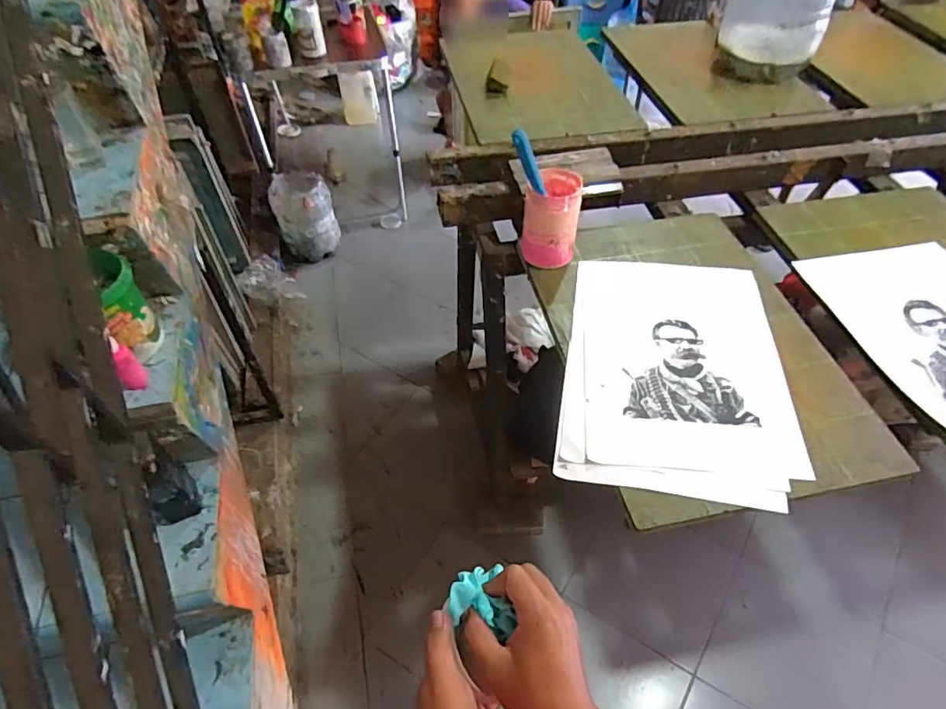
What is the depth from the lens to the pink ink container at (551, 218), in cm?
90.2
